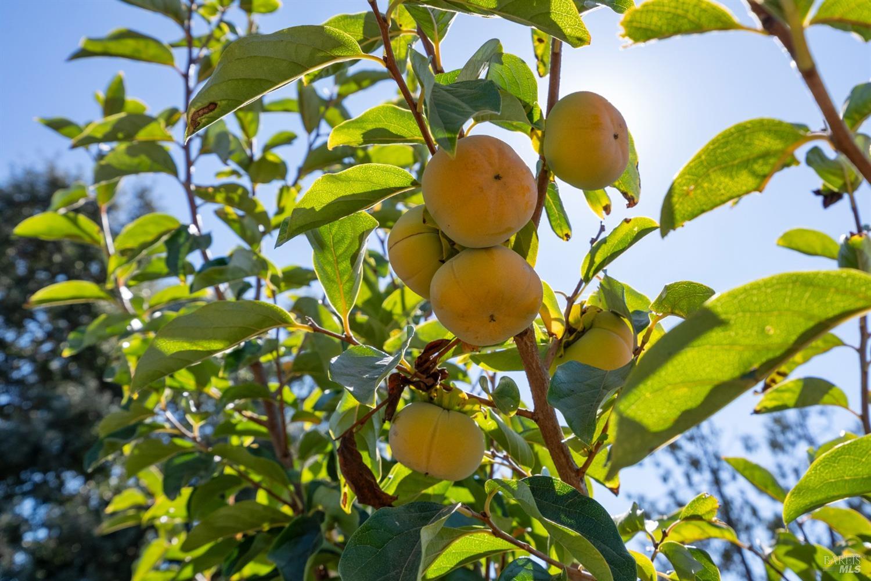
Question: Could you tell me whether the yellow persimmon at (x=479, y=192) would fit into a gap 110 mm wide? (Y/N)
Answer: Y

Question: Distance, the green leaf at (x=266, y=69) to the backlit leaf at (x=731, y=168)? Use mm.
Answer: 304

